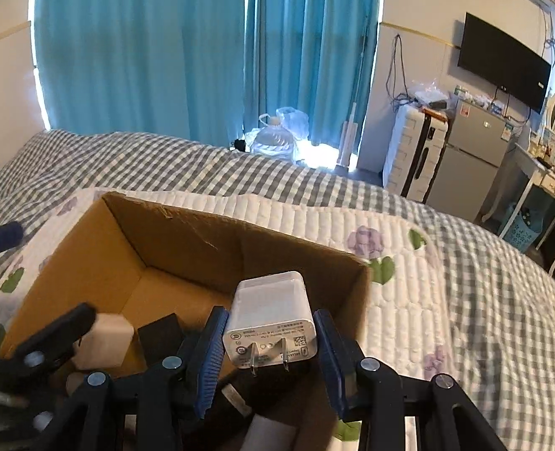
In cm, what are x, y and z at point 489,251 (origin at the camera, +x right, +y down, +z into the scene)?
(30.3, 2.8, 27.5)

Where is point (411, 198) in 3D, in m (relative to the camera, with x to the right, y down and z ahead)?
(0.848, -0.188, 1.485)

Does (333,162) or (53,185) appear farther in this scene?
(333,162)

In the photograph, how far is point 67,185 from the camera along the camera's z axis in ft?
1.13

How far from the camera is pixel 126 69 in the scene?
870 millimetres

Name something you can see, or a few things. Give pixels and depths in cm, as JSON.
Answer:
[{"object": "white plug charger", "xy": [271, 314], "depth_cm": 10.4}, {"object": "white floral quilt", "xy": [397, 301], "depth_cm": 23.2}, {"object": "brown cardboard box", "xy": [188, 234], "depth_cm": 18.6}, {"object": "grey checked bedspread", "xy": [188, 163], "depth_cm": 40.3}]

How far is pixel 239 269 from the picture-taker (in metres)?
0.20

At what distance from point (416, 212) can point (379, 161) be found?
169.0 cm

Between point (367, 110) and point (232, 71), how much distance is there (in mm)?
1000

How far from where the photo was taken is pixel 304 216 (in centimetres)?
30.9

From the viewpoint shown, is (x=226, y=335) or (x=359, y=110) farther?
(x=359, y=110)

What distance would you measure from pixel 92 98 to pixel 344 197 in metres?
1.10

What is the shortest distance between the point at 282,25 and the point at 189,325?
6.799ft

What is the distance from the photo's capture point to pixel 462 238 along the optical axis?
0.984 ft

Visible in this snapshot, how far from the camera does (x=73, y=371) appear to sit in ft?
0.47

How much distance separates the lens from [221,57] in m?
1.42

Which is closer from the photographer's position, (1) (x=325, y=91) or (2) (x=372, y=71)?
(2) (x=372, y=71)

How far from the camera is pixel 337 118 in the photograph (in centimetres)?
184.8
